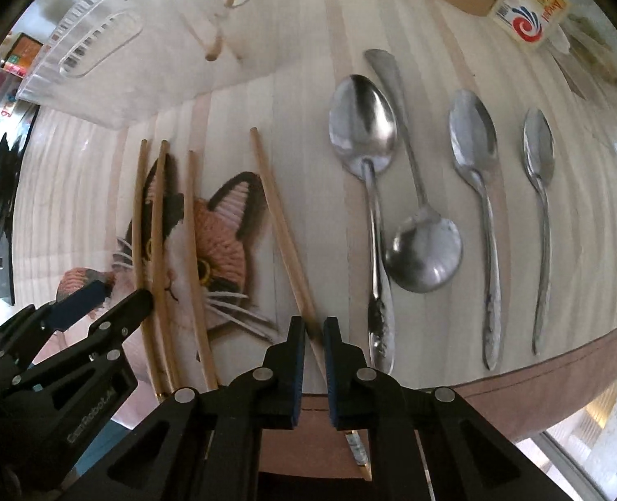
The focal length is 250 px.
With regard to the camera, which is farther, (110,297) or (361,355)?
(110,297)

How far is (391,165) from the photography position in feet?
0.395

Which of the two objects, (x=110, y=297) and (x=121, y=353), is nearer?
(x=121, y=353)

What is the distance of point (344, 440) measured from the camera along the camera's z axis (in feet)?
0.396

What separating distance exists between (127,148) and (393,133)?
179mm

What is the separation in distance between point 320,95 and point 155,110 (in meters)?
0.119

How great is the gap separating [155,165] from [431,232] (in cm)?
16.7

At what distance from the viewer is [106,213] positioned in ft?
0.469

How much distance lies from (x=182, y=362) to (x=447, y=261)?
16.2 centimetres

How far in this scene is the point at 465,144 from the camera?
110 millimetres

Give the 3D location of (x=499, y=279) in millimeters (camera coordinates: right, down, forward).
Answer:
(107, 16, 112)

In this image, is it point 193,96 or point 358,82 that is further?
point 193,96

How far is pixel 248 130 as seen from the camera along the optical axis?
130 millimetres

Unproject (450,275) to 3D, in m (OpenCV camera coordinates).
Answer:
(0.072, 0.012, 0.114)

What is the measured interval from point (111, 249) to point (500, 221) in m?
0.252

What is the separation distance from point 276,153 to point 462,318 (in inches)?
5.24

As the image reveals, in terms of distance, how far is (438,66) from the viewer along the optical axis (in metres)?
0.116

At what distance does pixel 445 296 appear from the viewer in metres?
0.116

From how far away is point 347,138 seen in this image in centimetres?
11.7

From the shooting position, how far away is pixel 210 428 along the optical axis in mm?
59

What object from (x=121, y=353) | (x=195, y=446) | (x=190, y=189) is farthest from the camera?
(x=190, y=189)

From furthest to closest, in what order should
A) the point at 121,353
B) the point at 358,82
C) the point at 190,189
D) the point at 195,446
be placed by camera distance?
the point at 190,189
the point at 358,82
the point at 121,353
the point at 195,446

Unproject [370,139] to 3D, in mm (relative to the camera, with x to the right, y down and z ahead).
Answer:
(30, -55, 114)
